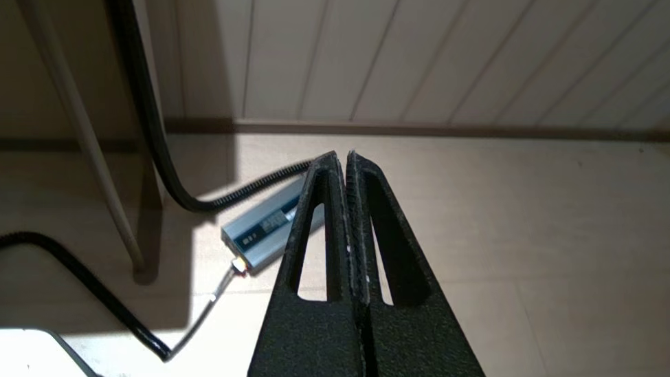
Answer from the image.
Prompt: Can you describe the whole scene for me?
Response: A black two-fingered gripper points down over a pale floor, near a wall with panel-like lines. Partly behind its fingers is a silver-grey metal box with a dark label, and a cable is attached to the box. Black ribbed cable or tubing and a slim pale leg are on the left, where dark shadows fall.

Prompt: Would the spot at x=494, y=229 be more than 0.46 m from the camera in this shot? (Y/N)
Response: Y

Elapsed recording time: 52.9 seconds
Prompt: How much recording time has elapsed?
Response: 52.9 seconds

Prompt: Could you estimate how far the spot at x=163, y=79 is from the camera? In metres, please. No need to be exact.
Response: 0.86 m

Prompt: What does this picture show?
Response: It shows a black gripper above a pale floor, with a silver-grey metal box and black cables lying near a panelled wall.

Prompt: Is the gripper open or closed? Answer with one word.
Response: Closed

